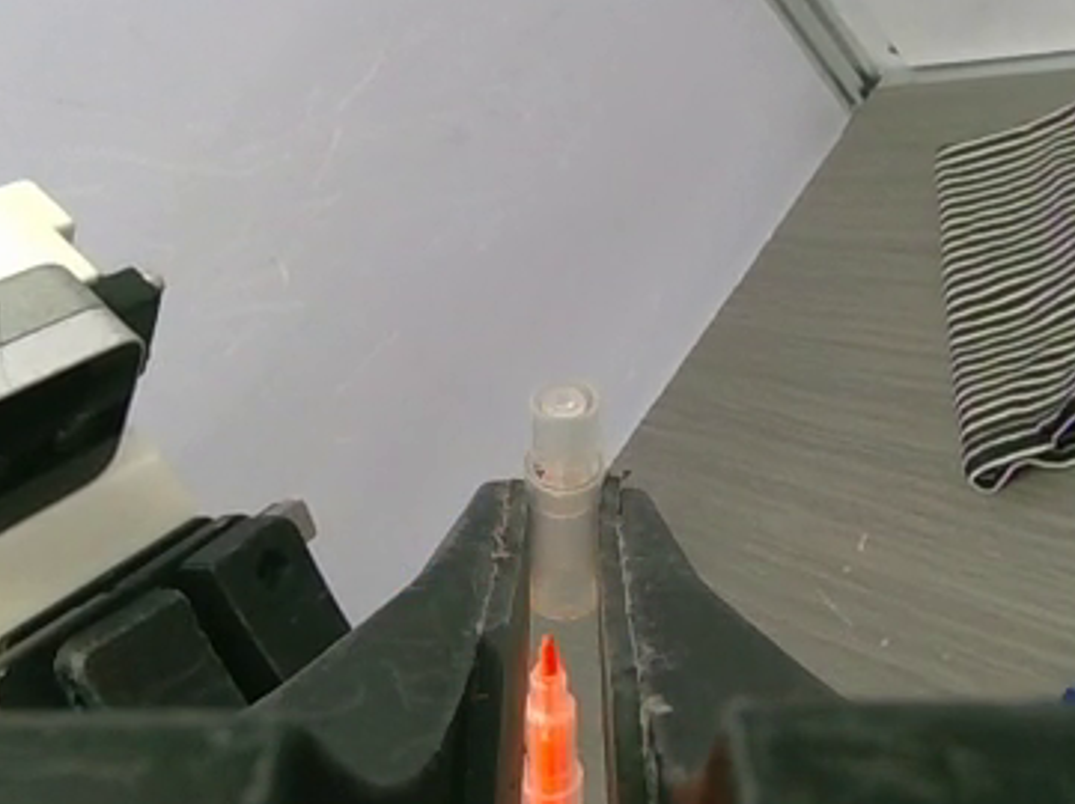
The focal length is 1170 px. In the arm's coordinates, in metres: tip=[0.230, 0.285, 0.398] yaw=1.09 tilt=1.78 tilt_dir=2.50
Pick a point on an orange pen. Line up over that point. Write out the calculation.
Orange pen: at (552, 772)
Spot straight below the gripper: below the image
Gap right in the image ≈ -0.028 m
Gap up in the image ≈ -0.008 m, after correcting for the viewing angle (in raw pixels, the point is above the landing spot)
Image right, in the arm's axes = (cos(yaw), sin(yaw)) = (cos(1.09), sin(1.09)) = (0.462, 0.887)
Image up, in the arm's axes = (-sin(yaw), cos(yaw)) = (-0.887, 0.462)
Move = gap right · image right + gap up · image up = -0.028 · (0.462, 0.887) + (-0.008) · (-0.887, 0.462) = (-0.006, -0.029) m
Goal = tip + move = (0.230, 0.285) + (-0.006, -0.029) = (0.224, 0.256) m
Length of the move = √((-0.006)² + (-0.029)²) = 0.030 m
Already lined up (within 0.02 m)? 0.030 ≥ 0.02, so no
